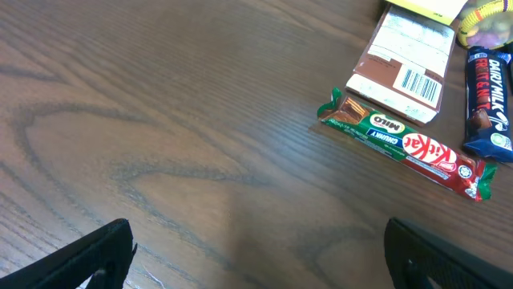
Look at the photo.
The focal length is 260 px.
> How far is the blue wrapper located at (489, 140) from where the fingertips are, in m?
0.22m.
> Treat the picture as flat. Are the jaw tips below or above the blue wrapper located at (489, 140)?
Below.
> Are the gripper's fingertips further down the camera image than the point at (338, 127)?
Yes.
